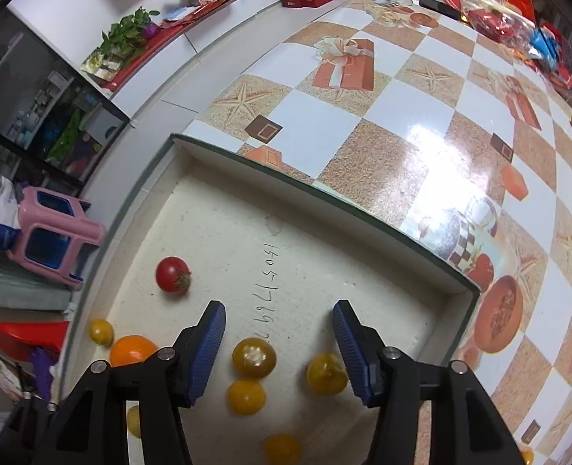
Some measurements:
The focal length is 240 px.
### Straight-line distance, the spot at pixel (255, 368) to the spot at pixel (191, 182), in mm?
Looks like 135 mm.

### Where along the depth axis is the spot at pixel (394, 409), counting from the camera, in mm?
It's roughly 46 mm from the lens.

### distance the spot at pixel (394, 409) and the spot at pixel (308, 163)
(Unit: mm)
~148 mm

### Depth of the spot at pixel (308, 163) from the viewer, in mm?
Somewhere near 161 mm.

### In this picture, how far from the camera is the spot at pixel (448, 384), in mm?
53 mm from the camera.

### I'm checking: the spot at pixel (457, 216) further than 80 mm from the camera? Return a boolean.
True

